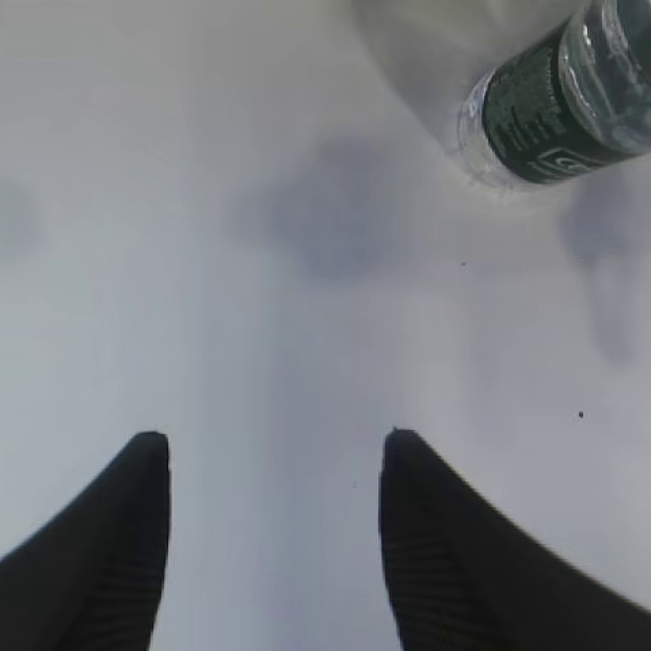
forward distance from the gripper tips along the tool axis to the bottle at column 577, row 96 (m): 0.15
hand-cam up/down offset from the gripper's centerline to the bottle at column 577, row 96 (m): up 0.06
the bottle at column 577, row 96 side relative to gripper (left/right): right
